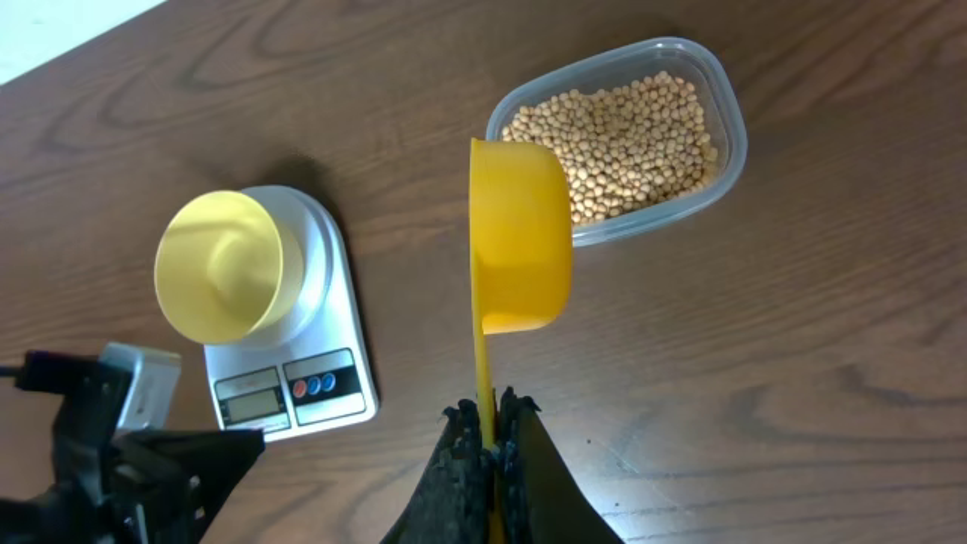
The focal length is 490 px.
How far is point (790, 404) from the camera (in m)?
0.340
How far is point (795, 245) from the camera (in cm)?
35.0
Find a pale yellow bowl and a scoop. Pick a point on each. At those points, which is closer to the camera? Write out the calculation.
Pale yellow bowl: at (230, 269), depth ≈ 42.0 cm
Scoop: at (519, 233), depth ≈ 11.6 cm
Comparison: 11.6 < 42.0
Closer: scoop
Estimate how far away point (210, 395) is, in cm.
46.2
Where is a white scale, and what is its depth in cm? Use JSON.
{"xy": [290, 378], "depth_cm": 42.0}
